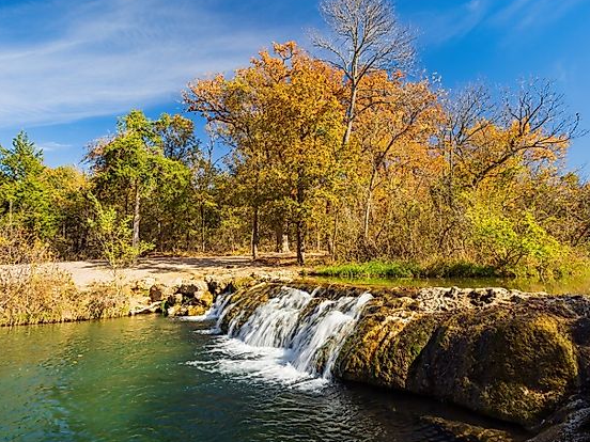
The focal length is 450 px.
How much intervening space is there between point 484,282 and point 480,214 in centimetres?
244

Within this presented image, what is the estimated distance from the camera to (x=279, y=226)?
2470 centimetres

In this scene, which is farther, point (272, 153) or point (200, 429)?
point (272, 153)

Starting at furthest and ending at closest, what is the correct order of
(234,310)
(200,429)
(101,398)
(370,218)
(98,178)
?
1. (98,178)
2. (370,218)
3. (234,310)
4. (101,398)
5. (200,429)

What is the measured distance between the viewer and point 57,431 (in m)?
6.36

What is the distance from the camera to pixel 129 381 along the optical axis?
337 inches

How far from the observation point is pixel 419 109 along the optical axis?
24.2 metres

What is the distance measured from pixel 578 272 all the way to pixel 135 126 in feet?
81.7

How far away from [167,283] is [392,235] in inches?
367

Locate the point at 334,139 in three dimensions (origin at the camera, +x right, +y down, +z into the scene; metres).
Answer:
(1.85, -3.92, 21.55)

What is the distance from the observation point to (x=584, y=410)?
5068 millimetres

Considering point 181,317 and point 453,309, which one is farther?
point 181,317

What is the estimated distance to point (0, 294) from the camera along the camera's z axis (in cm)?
1414

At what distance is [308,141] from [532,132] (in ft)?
39.4

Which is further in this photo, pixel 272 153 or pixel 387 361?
pixel 272 153

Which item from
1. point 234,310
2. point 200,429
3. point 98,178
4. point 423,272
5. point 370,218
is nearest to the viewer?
point 200,429

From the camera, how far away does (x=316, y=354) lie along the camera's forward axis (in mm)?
9033

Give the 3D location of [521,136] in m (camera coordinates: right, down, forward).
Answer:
(11.06, -4.18, 22.19)

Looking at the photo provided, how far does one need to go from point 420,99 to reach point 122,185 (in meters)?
18.9

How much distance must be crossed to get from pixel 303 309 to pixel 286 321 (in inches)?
20.1

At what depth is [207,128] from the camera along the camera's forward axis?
107ft

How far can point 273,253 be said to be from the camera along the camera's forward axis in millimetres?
29655

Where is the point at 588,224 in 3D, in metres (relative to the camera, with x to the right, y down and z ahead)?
(11.81, 0.13, 18.36)
